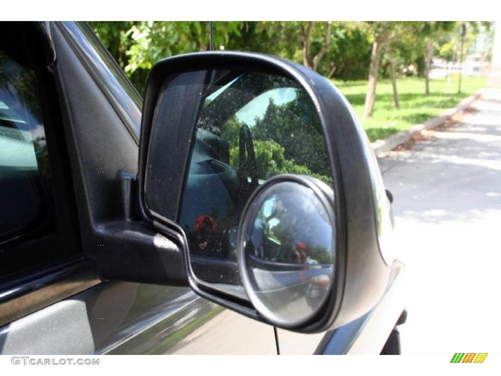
Give me the width of the mirror glass at pixel (x=230, y=153), please. Report lengths in inches. No need to be exact. Use a full sentence.
The real width of the mirror glass at pixel (x=230, y=153) is roughly 7 inches.
how wide would u say the black mirror housing at pixel (x=342, y=161) is
Report lengths in inches. No need to be exact. Use a full sentence.
Width-wise, the black mirror housing at pixel (x=342, y=161) comes in at 11 inches.
The side mirror at pixel (x=264, y=188) length (inches)? No need to be exact. Use a full sentence.
The real-world length of the side mirror at pixel (x=264, y=188) comes to approximately 11 inches.
Camera-to-black mirror housing at pixel (x=342, y=161) range (inches)? No need to be exact. Use a full sentence.
The black mirror housing at pixel (x=342, y=161) is at a depth of 30 inches.
Quick check: how far is the black mirror housing at pixel (x=342, y=161) from the side mirror at pixel (x=264, y=188) (inches)? No need to be exact. Use a full sentence.
The side mirror at pixel (x=264, y=188) lies at a distance from the black mirror housing at pixel (x=342, y=161) of about 3 inches.
